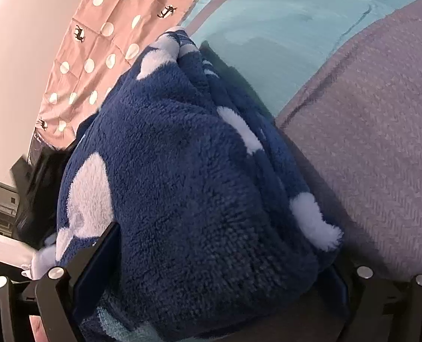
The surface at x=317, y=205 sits 9.7cm from the camera.
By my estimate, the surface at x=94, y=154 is 11.6cm from the camera.
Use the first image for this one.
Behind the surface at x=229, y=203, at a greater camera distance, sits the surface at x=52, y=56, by 88.3cm.
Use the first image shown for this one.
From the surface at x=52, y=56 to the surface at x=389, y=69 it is 145.4cm.
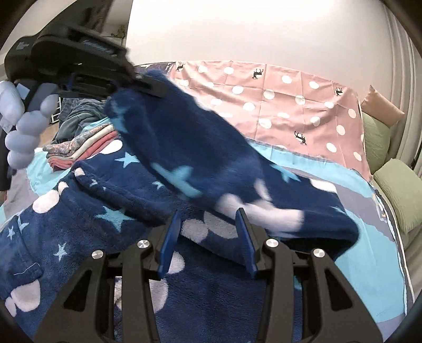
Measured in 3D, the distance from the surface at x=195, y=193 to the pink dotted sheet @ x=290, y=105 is 96.2cm.
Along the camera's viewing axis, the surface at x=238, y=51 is 96.1cm out.
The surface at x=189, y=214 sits 18.8cm from the camera.
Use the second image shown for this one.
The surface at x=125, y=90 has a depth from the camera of 12.6cm.
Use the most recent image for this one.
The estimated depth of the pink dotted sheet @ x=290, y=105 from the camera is 84.2cm.
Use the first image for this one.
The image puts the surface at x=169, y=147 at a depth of 9.7cm.
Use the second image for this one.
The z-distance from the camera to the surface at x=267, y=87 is 89.3cm.
